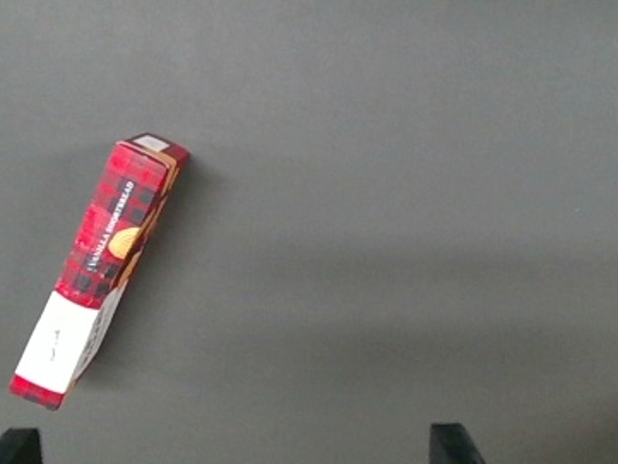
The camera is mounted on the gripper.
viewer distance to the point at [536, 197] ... 570 millimetres
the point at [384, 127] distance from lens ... 550 millimetres
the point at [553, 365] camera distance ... 605 millimetres
